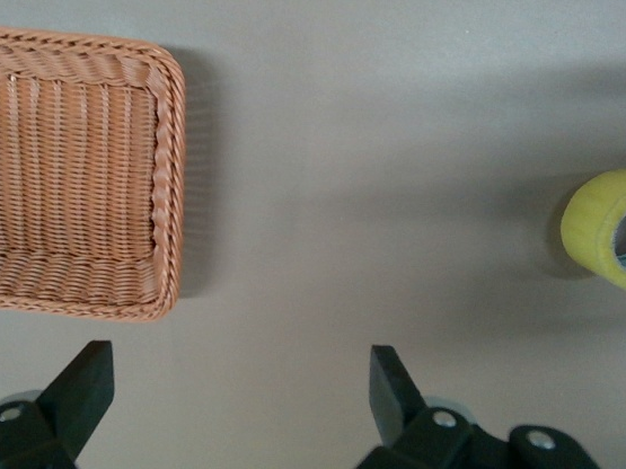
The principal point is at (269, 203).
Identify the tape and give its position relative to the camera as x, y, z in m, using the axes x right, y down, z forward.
(0.299, 0.022, 0.399)
